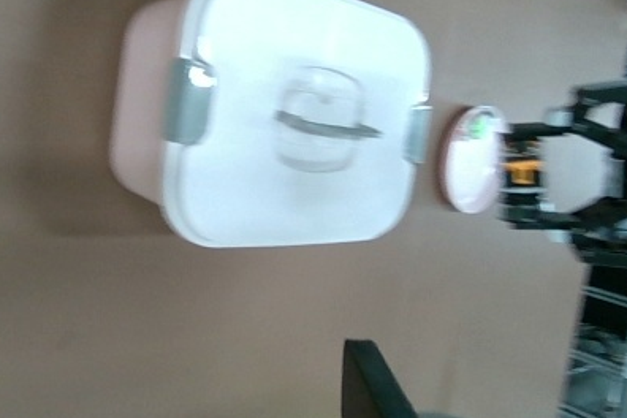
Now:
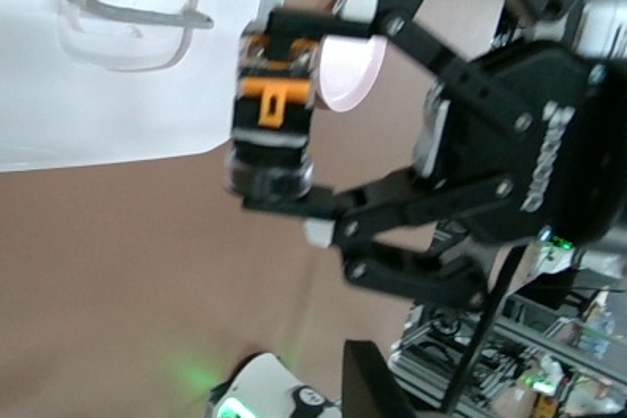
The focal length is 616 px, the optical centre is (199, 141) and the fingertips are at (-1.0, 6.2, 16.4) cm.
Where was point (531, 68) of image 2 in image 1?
out of view
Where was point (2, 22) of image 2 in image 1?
[242, 138]
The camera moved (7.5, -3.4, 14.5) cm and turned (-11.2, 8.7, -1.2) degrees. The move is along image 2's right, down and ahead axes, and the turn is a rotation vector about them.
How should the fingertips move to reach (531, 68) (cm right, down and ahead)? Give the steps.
In image 1: out of view, so can't triangulate
Depth by eye ~ 19.7 cm
Right of the camera = (x - centre x) * depth / focal length = (531 - 199) * 19.7 / 616 = 10.6 cm
Down from the camera = (y - centre y) * depth / focal length = (68 - 141) * 19.7 / 616 = -2.3 cm
From the fingertips = (right, down, depth) - fingertips = (10.6, -2.3, 19.7) - (-1.0, 6.2, 16.4) = (11.6, -8.5, 3.3) cm
Between the fingers? no
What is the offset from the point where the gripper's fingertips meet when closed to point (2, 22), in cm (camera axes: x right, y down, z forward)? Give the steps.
In image 1: (242, 138)
Lens distortion: small
With the camera's turn undone = (242, 138) rotated by (11.2, -8.7, 1.2) degrees = (149, 16)
Parallax in x = 149 - 2 = 147 px
Pixels from centre = 149 - 199 = -50 px
Depth = (focal length * move right - pixels from centre * move ahead) / parallax = (616 * 7.5 - (-50) * 14.5) / 147 = (4620 - (-725)) / 147 = 5345 / 147 = 36.4 cm
Right of the camera = (x - centre x) * depth / focal length = (2 - 199) * 36.4 / 616 = -11.6 cm
Down from the camera = (y - centre y) * depth / focal length = (22 - 141) * 36.4 / 616 = -7.0 cm
From the fingertips = (right, down, depth) - fingertips = (-11.6, -7.0, 36.4) - (-1.0, 6.2, 16.4) = (-10.6, -13.2, 20.0) cm
Between the fingers? no
